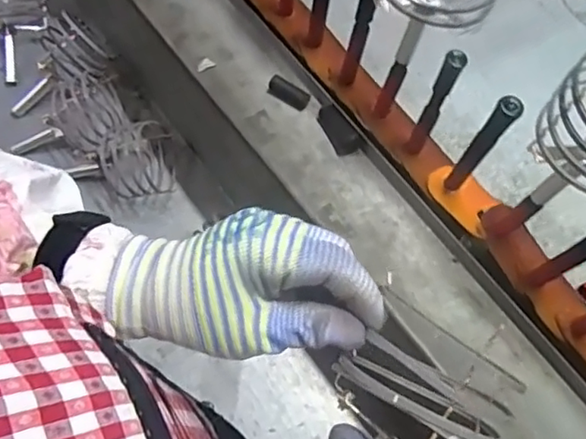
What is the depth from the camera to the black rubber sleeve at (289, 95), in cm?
62.6
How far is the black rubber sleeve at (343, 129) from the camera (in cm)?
61.2
